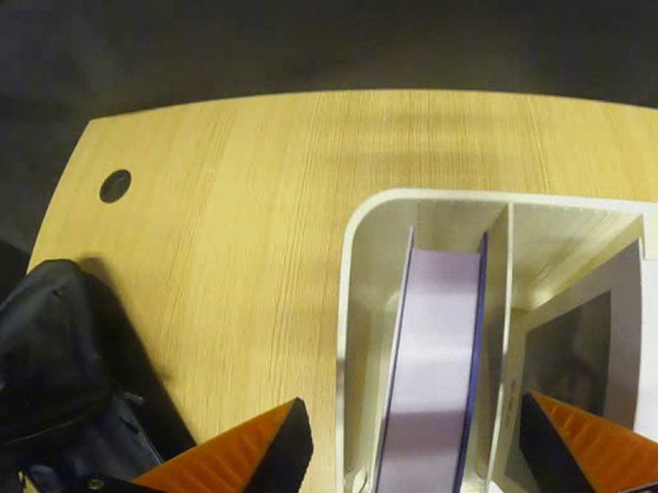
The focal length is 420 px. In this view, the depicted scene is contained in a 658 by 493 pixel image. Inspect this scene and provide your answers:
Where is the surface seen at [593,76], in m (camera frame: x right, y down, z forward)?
(0.281, -0.215, 0.338)

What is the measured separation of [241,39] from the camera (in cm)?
38.8

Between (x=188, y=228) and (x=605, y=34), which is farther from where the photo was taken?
(x=188, y=228)

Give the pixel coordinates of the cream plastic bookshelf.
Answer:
[363,335]

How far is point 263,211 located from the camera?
424mm

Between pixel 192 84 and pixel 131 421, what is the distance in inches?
17.58

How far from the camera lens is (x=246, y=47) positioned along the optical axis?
1.323ft

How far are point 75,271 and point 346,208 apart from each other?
0.982 ft

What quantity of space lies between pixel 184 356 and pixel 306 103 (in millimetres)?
357

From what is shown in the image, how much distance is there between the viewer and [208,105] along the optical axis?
0.515 m

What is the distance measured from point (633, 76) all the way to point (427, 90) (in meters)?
0.246

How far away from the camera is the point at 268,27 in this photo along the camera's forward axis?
365 mm

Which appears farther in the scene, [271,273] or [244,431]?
[271,273]

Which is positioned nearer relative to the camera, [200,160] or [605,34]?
[605,34]

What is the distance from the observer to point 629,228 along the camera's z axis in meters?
0.183

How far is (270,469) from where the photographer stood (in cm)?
10.5

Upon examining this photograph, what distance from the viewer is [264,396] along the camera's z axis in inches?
13.51

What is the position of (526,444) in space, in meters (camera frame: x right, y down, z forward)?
(0.073, 0.089, 0.127)
